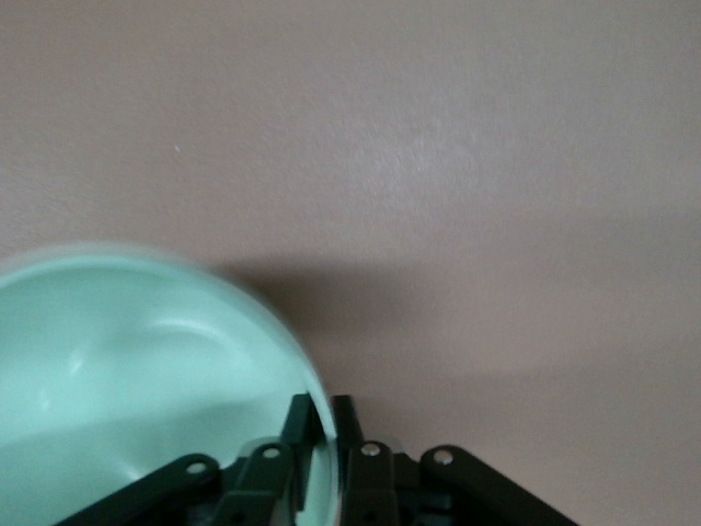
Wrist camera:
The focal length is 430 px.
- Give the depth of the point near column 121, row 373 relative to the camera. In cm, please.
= 16.7
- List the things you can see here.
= Pale green bowl-like object, black gripper, beige-brown surface
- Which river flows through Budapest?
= The Danube
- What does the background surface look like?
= Plain, smooth and beige-brown
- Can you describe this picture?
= A black gripper holds the rim of a shiny pale green, rounded, bowl-like object over a plain beige-brown surface.
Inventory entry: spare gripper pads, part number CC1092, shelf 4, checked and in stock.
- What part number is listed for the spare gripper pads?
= The part number listed is CC1092.
